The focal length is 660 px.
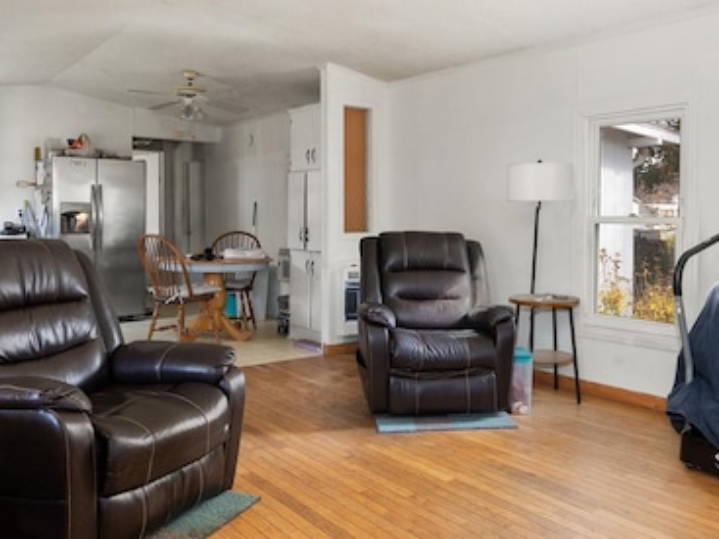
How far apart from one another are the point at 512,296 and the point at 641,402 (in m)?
1.07

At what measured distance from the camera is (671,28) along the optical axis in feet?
12.3

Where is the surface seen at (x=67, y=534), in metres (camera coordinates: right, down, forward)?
(-0.88, 0.80, 2.19)

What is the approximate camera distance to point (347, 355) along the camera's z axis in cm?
566

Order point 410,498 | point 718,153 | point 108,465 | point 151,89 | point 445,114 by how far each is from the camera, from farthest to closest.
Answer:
1. point 151,89
2. point 445,114
3. point 718,153
4. point 410,498
5. point 108,465

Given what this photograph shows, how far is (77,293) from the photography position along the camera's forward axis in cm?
304

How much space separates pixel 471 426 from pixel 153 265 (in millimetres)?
3716

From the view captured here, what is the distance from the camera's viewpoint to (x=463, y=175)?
5263 millimetres

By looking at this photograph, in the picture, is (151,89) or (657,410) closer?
(657,410)

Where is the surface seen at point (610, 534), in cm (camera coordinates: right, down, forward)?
(95, 98, 250)

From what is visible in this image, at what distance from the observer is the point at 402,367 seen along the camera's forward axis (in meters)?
3.77

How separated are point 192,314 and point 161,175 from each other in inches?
67.6

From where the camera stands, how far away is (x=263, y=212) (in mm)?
7828

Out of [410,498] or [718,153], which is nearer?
[410,498]

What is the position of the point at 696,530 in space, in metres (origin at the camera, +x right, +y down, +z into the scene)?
(1.29, 0.98, 2.51)

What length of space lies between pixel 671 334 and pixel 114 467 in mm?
3123

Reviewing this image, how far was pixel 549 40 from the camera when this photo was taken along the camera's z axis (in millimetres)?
4318

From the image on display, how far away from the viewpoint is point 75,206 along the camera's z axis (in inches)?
283

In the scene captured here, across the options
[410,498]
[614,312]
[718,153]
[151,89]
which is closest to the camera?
[410,498]

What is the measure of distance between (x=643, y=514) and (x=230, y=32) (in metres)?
3.91

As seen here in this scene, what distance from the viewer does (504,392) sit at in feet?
12.6

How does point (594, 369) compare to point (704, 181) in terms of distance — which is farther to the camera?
point (594, 369)

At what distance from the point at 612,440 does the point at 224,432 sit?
2.03m
